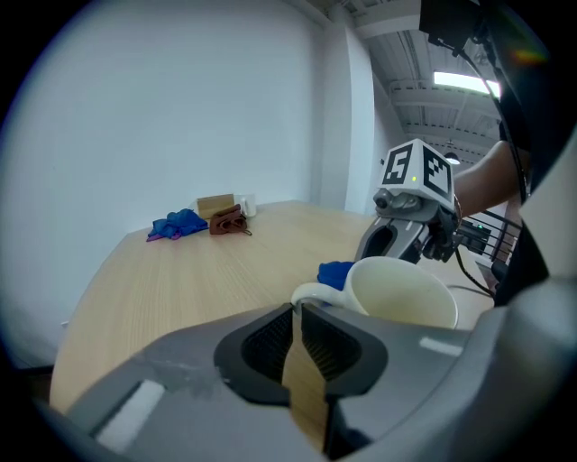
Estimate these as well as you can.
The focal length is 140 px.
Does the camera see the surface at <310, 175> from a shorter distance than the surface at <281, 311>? No
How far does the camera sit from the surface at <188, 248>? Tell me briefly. About 30.8cm from the camera.
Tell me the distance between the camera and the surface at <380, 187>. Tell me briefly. Close to 16.7cm.
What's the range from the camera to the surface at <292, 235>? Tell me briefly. 38.3cm, roughly.
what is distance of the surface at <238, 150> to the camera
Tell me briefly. 62.9cm, roughly.
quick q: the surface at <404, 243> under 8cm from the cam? No
